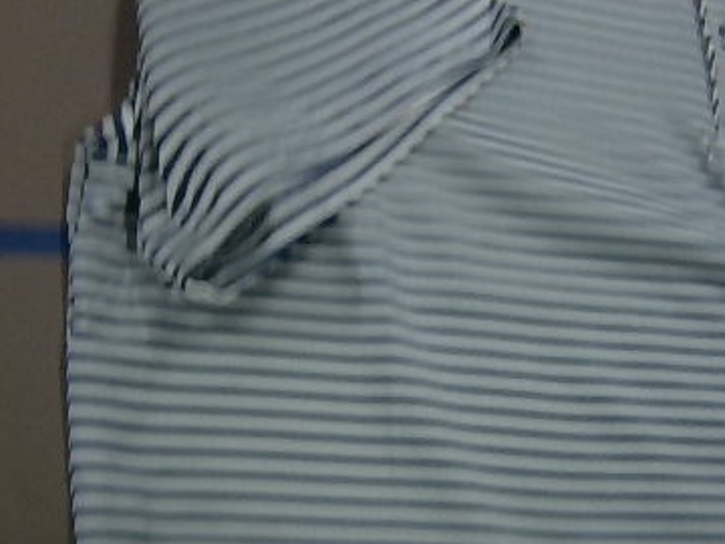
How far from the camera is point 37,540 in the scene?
0.242 metres

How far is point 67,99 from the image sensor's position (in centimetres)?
28.4

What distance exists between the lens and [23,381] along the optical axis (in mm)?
254

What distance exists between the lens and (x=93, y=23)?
11.57 inches
